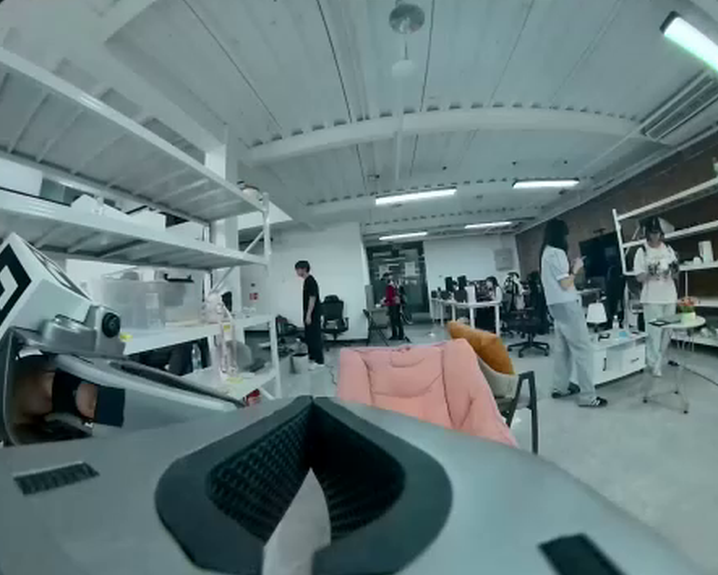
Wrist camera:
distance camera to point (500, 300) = 4.34 m
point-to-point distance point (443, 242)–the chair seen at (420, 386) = 4.75 m
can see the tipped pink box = no
